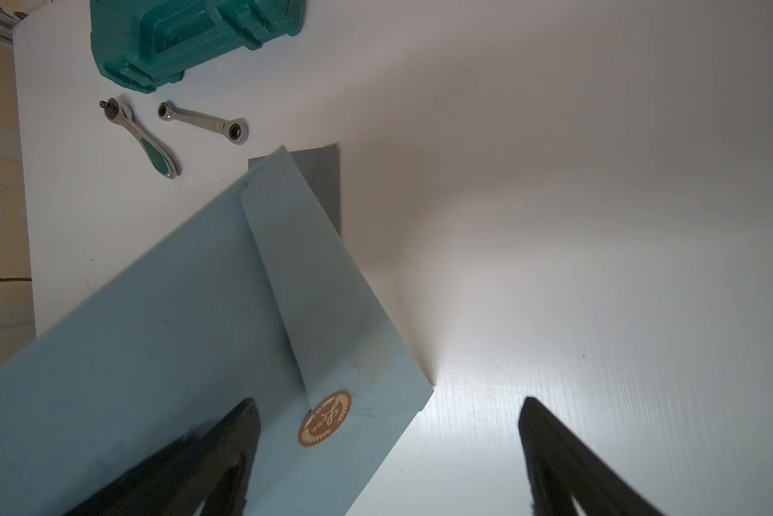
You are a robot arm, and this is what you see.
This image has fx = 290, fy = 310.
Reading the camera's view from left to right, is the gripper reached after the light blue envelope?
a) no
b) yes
b)
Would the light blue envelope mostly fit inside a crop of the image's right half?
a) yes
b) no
b)
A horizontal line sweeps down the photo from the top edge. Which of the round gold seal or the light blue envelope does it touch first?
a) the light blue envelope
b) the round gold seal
a)
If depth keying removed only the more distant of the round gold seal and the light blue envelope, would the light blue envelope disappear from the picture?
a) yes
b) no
b)
